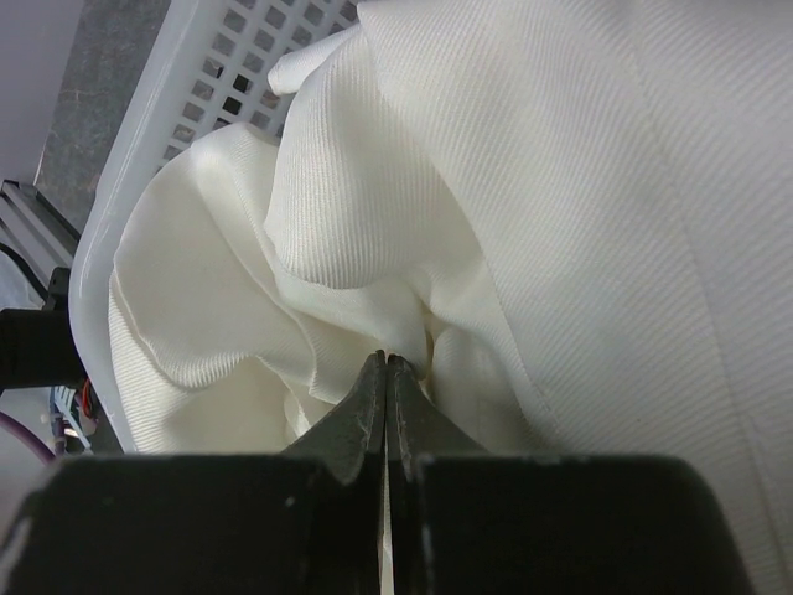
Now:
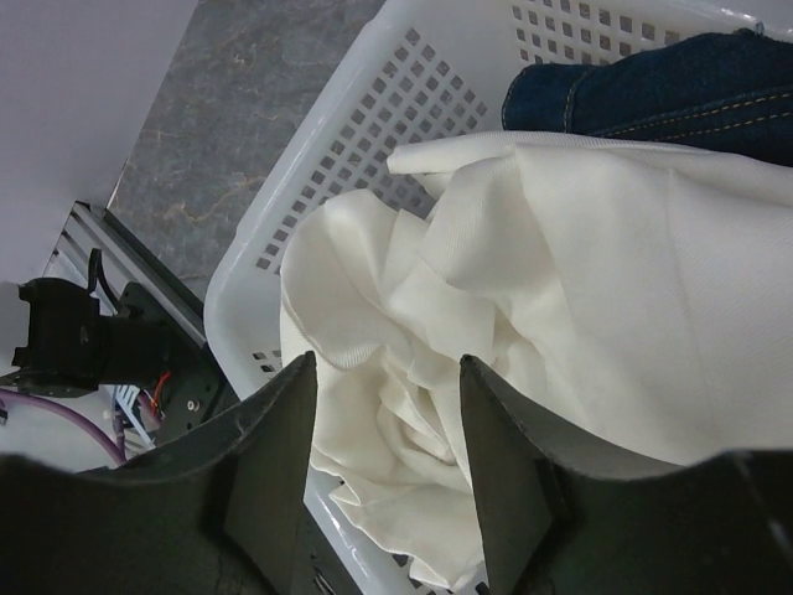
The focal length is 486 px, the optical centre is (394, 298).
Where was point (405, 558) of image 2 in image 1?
out of view
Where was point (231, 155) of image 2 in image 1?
hidden
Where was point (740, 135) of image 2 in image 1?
out of view
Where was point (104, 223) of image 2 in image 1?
[35, 201]
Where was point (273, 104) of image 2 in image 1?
hidden
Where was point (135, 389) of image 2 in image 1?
[69, 389]
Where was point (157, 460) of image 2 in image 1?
on the gripper
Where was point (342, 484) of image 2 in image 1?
hidden
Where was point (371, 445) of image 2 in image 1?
hidden
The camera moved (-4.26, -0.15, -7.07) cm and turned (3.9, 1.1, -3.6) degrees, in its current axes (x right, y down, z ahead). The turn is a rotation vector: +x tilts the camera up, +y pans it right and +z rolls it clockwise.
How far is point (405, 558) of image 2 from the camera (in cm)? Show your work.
Match in image 1: out of view, so can't triangulate
Depth by eye ≈ 21.2 cm
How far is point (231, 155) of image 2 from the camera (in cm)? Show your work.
Match in image 1: hidden, so can't triangulate
Depth by eye ≈ 48.3 cm
